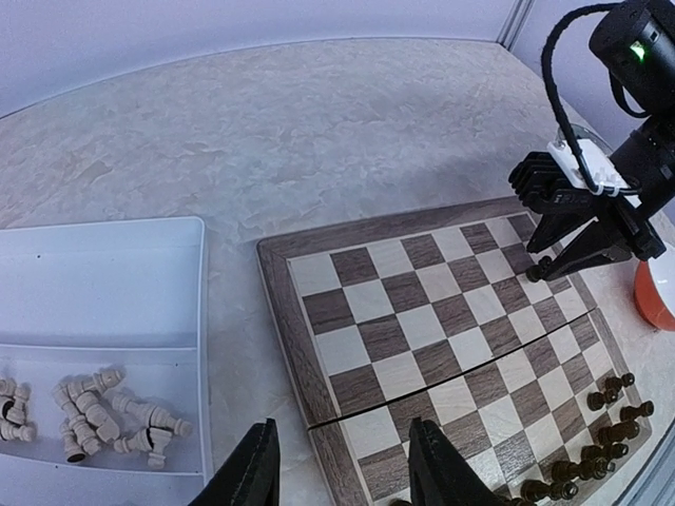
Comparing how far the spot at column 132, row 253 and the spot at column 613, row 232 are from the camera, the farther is the spot at column 132, row 253.
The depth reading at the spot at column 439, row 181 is 38.6 cm.
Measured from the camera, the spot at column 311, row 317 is 25.5 cm away.
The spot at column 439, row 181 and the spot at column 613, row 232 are 20.7 cm apart.
